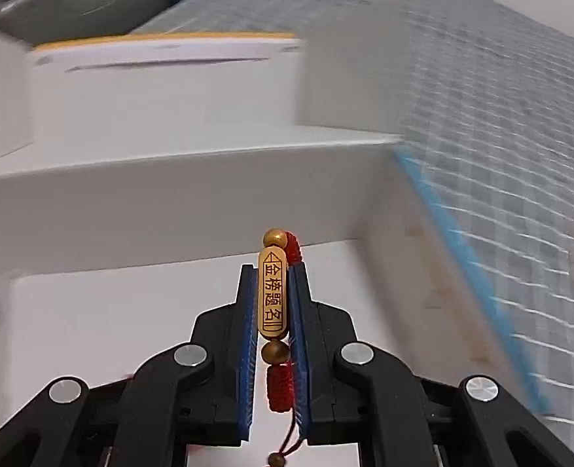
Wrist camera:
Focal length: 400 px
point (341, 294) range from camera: 344 mm
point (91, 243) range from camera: 292 mm
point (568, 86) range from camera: 744 mm
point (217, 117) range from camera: 468 mm
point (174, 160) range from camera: 253 mm
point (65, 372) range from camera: 261 mm
